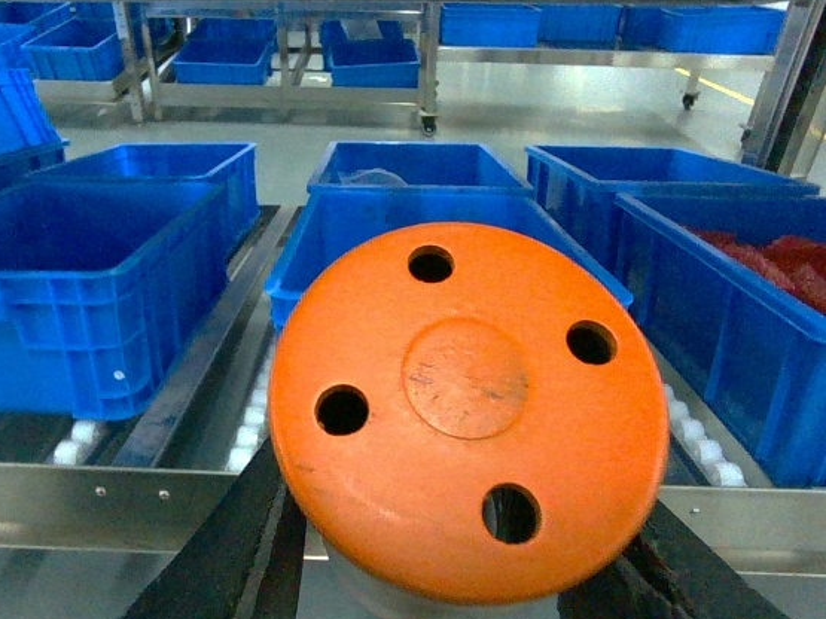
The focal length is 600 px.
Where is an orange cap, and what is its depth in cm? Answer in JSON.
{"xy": [469, 409], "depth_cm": 6.4}
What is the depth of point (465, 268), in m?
0.07
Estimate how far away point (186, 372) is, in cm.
65.3
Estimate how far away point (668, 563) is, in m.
0.07
